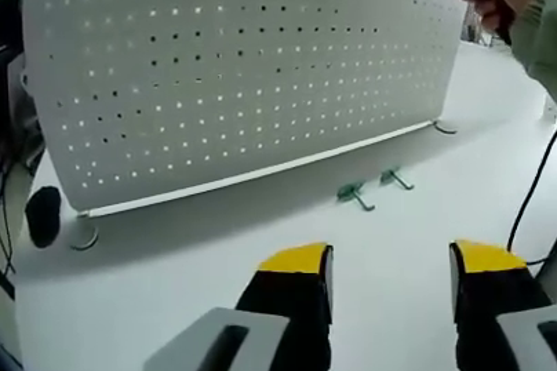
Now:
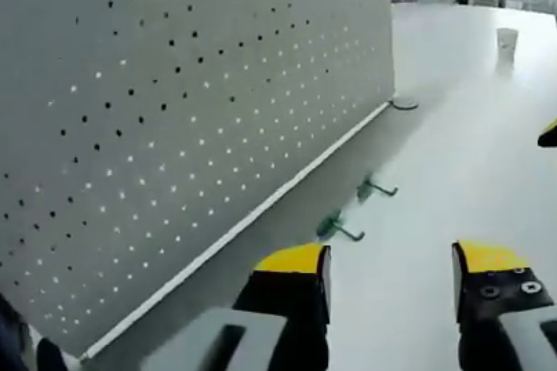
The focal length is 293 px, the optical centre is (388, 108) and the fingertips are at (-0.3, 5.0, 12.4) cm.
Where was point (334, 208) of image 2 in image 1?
[358, 181]
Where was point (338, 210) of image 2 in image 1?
[361, 183]
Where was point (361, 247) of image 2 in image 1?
[371, 217]
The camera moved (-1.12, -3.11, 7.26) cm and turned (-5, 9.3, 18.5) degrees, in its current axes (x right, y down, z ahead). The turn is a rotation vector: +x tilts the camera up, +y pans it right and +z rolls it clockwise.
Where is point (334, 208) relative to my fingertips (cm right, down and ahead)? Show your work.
Match in image 1: (358, 181)
Lens distortion: too large to triangulate
Estimated depth ~ 33.8 cm
Right of the camera ~ -6.5 cm
Down from the camera ~ 12.2 cm
From the fingertips = (right, down, depth) - fingertips = (-6.5, 12.2, 33.8) - (-0.3, 5.0, 12.4) = (-6.2, 7.2, 21.4) cm
Is that point where the fingertips would close? no
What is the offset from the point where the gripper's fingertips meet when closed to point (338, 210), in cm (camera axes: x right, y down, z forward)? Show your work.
Match in image 1: (361, 183)
Lens distortion: too large to triangulate
Estimated depth ~ 32.2 cm
Right of the camera ~ -5.8 cm
Down from the camera ~ 11.8 cm
From the fingertips = (right, down, depth) - fingertips = (-5.8, 11.8, 32.2) - (-0.3, 5.0, 12.4) = (-5.5, 6.8, 19.8) cm
Is that point where the fingertips would close? no
